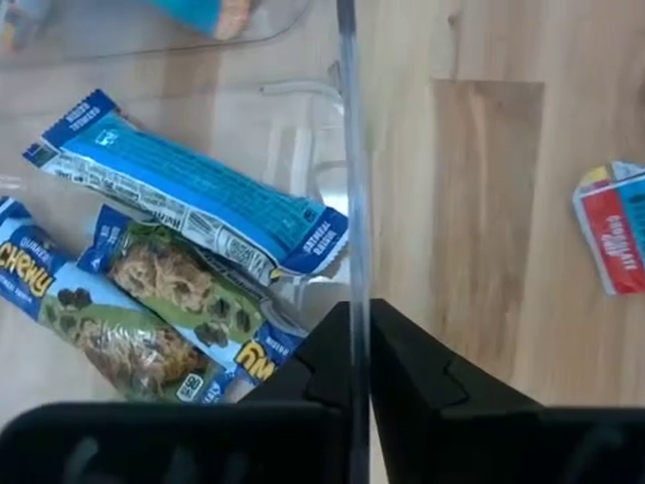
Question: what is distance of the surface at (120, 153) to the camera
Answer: 170 mm

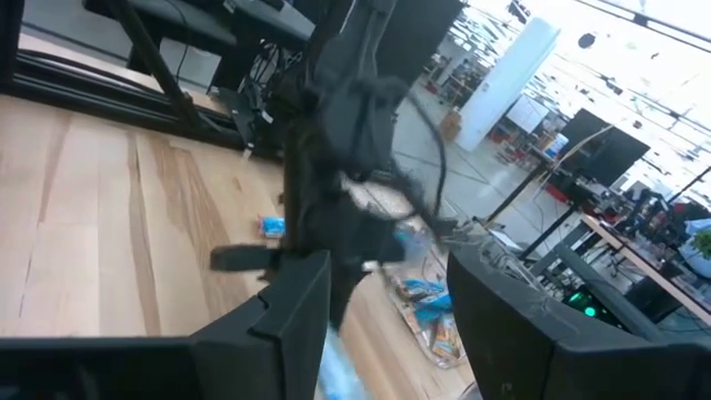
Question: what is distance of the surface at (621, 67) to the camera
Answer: 4036 mm

